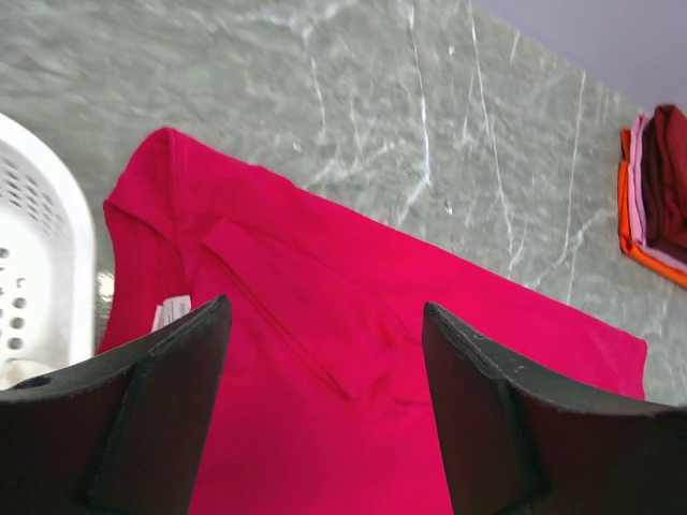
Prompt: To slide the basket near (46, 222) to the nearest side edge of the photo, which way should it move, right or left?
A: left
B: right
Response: A

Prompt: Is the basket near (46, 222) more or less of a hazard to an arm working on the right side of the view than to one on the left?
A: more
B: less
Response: B

